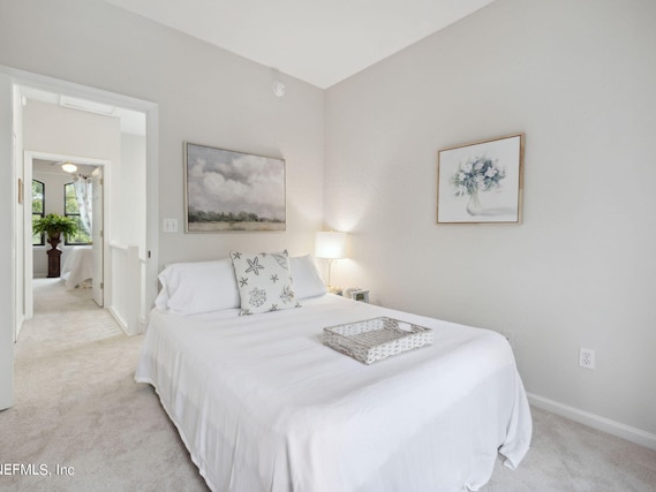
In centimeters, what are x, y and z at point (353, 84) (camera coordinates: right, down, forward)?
(25, -165, 334)

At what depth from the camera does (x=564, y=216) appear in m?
2.05

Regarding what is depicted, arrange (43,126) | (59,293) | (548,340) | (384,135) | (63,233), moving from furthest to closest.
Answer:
(63,233) → (59,293) → (43,126) → (384,135) → (548,340)

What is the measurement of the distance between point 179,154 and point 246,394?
2138 mm

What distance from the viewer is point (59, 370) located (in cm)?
249

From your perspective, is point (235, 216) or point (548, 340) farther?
point (235, 216)

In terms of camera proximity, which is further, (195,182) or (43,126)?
(43,126)

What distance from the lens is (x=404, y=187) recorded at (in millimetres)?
2925

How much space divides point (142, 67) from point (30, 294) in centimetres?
326

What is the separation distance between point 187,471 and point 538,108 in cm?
287

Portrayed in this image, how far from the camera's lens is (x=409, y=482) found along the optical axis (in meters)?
1.12

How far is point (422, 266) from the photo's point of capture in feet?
9.20

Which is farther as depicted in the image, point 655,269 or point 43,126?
point 43,126

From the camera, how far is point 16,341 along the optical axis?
9.94 feet

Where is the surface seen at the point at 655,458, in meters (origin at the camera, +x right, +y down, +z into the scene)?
(1.67, 1.08, 1.73)

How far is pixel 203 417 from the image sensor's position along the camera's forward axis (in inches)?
54.2

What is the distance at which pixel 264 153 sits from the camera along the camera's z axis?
124 inches

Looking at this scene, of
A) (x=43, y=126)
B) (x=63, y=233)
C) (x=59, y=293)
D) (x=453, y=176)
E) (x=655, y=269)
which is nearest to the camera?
(x=655, y=269)

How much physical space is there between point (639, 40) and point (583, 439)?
2183 mm

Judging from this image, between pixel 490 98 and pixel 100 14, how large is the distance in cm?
280

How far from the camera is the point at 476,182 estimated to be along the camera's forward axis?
2411 mm

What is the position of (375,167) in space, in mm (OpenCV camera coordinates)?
(452, -757, 3158)

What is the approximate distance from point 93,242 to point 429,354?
5.24 metres
